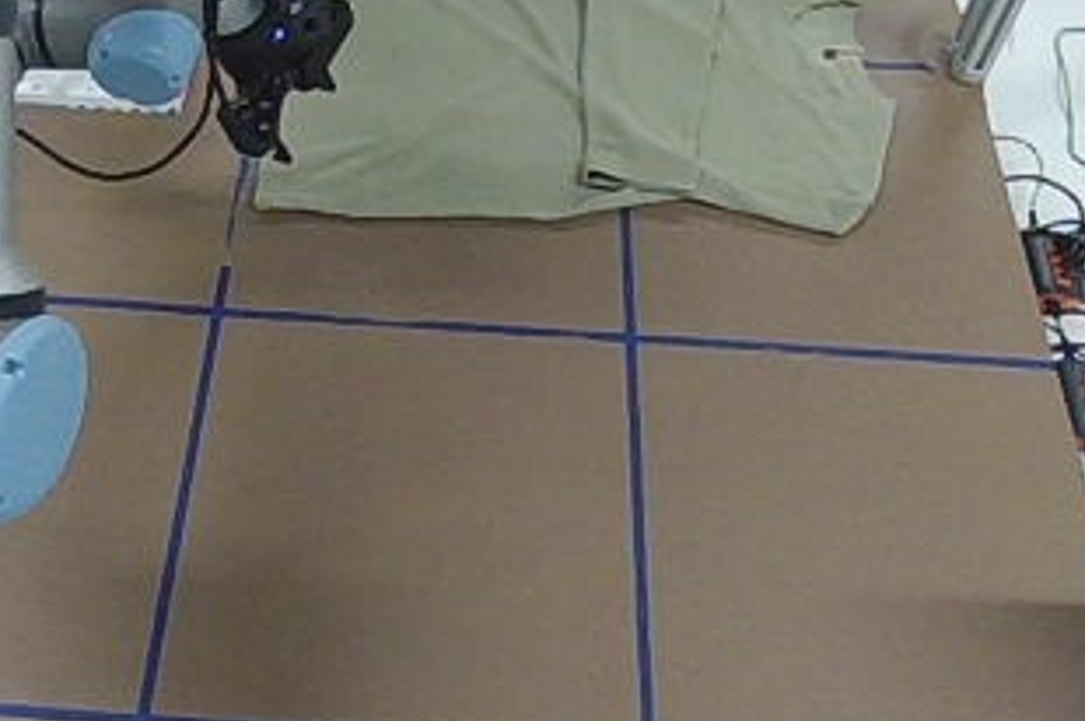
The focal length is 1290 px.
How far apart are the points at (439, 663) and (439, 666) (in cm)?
0.3
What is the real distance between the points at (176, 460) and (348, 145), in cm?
41.0
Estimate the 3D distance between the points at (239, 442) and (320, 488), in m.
0.086
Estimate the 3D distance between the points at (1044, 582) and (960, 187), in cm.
44.8
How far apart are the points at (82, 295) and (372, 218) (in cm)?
29.9
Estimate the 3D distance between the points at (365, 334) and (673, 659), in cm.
41.3
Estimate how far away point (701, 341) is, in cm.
122.9
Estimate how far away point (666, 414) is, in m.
1.186
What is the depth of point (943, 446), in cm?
116.9
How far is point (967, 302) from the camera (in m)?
1.261
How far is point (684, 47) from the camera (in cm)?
145.6
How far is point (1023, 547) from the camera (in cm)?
111.1
